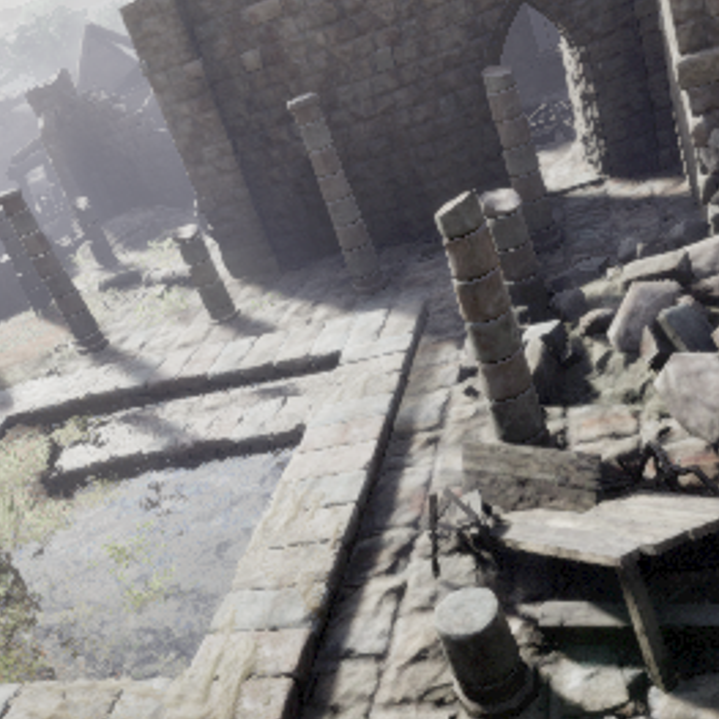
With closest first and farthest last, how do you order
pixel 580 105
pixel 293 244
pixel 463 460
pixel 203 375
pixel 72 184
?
pixel 463 460 → pixel 203 375 → pixel 580 105 → pixel 293 244 → pixel 72 184

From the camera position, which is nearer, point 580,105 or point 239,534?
point 239,534

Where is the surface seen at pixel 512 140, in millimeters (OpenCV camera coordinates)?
(2650, -3818, 15545)

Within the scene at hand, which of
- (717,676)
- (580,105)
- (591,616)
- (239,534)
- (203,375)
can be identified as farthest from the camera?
(580,105)

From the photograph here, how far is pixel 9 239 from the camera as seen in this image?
23.2 meters

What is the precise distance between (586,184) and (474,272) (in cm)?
1022

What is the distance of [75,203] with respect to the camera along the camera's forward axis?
2655 centimetres

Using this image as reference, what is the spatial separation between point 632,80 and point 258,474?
10859 millimetres

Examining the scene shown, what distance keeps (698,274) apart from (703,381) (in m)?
2.51

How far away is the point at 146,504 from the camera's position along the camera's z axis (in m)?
13.5

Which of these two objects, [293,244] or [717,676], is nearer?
[717,676]

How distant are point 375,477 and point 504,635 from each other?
406 centimetres

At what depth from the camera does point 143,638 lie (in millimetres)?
10413

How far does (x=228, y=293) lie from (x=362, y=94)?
5114mm

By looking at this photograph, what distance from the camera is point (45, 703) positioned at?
9.04m

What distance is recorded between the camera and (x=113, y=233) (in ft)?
95.6

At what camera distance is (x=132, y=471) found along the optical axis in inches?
575

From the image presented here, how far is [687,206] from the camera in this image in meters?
15.9

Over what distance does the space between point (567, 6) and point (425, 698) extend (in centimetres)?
1387

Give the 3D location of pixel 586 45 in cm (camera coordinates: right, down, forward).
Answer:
(436, -608, 1732)

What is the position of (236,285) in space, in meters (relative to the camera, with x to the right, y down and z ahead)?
(-2.98, -1.76, 20.88)

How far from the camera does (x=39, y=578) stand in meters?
12.2

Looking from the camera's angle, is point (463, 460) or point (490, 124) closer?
point (463, 460)
